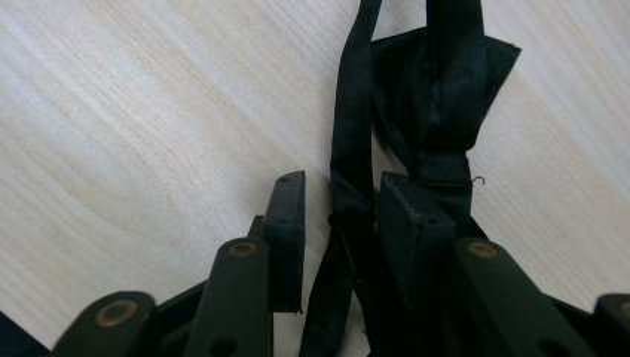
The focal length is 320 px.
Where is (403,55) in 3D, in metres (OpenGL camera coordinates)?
(0.024, 0.032, -0.085)

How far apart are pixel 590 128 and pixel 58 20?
0.187 m

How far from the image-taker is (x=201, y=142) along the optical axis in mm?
109

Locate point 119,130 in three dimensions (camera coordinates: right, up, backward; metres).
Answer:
(-0.065, 0.016, -0.106)

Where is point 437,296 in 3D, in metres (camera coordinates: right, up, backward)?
(0.027, -0.026, -0.071)

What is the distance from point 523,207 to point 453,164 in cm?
6.0

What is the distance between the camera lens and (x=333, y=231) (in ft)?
0.308

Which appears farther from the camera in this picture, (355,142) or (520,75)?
(520,75)

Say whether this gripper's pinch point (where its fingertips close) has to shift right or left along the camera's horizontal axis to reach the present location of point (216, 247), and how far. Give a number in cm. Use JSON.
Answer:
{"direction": "left", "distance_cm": 4.3}

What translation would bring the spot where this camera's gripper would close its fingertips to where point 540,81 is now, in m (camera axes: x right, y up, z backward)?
(0.072, 0.041, -0.003)

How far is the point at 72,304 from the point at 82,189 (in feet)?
0.135

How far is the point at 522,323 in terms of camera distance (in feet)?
0.162

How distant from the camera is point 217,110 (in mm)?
108

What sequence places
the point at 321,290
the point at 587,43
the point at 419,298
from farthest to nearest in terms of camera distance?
the point at 587,43, the point at 321,290, the point at 419,298

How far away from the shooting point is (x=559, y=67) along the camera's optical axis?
115 mm

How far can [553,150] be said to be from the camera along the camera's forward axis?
0.118 meters

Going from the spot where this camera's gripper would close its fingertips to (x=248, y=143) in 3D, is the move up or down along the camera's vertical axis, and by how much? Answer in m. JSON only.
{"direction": "up", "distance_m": 0.018}

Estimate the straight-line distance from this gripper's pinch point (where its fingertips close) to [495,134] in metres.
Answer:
0.061

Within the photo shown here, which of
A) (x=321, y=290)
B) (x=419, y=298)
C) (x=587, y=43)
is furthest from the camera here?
(x=587, y=43)

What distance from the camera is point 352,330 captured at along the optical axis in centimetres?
11.7

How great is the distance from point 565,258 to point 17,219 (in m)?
0.198

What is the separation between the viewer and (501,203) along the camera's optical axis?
119 millimetres

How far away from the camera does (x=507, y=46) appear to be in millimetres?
96

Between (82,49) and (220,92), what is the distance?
0.046 m

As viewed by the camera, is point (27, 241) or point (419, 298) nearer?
point (419, 298)

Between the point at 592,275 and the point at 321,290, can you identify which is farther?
the point at 592,275

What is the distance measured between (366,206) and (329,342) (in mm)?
42
